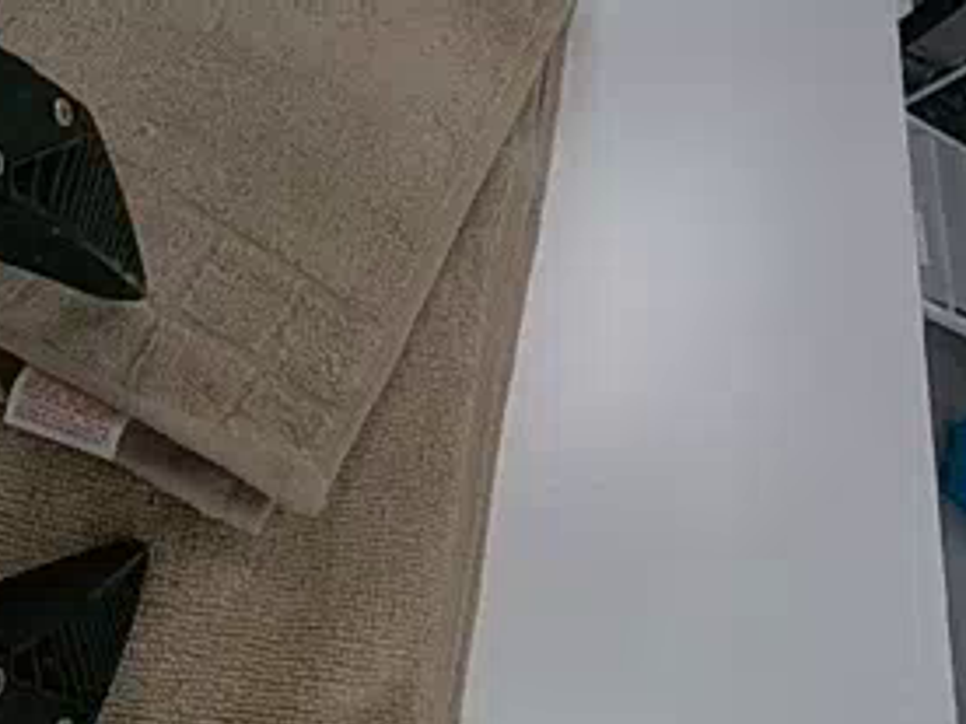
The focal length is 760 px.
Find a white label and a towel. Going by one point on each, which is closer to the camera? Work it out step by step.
White label: pixel (57, 410), depth ≈ 18.2 cm
Towel: pixel (309, 117), depth ≈ 24.1 cm
Compare the depths: 18.2 < 24.1
Closer: white label
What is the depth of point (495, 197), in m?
0.265
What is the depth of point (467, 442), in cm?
23.8
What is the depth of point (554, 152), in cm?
29.8
